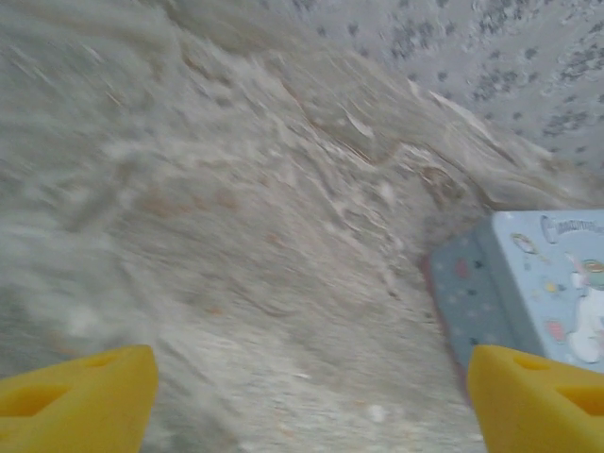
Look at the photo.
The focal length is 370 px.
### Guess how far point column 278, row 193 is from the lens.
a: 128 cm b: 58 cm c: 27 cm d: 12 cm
c

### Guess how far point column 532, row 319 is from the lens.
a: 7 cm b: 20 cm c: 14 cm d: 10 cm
b

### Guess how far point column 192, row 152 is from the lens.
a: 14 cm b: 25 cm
b

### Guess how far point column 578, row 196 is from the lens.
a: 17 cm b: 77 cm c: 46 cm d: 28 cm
c

